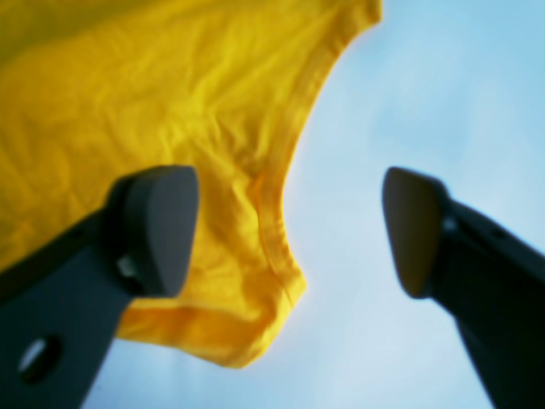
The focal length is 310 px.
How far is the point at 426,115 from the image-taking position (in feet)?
0.69

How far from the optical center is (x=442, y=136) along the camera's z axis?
0.21 meters

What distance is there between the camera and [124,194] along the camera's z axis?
75 millimetres

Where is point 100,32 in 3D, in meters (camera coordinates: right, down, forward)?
(-0.112, -0.112, 0.207)

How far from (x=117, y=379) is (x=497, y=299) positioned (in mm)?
264

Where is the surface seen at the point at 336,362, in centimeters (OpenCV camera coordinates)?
(4.8, 11.7, 22.8)

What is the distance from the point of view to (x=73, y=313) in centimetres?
6.5

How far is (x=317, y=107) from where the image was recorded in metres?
0.21

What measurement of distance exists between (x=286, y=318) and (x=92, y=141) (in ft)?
0.59

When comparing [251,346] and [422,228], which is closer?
[422,228]

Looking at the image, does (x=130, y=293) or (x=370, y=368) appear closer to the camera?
(x=130, y=293)

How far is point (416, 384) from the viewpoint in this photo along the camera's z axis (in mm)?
226

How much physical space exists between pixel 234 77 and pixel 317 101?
0.192 feet

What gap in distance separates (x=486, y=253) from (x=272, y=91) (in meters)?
0.18

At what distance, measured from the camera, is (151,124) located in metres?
0.21

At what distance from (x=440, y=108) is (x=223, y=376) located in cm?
24.8

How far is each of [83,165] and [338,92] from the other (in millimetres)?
180

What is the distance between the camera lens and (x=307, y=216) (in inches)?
8.70

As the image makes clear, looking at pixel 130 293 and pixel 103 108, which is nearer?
pixel 130 293

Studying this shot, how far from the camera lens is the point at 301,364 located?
0.23 m

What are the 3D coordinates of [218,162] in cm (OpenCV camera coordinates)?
(-3.6, -2.9, 21.4)
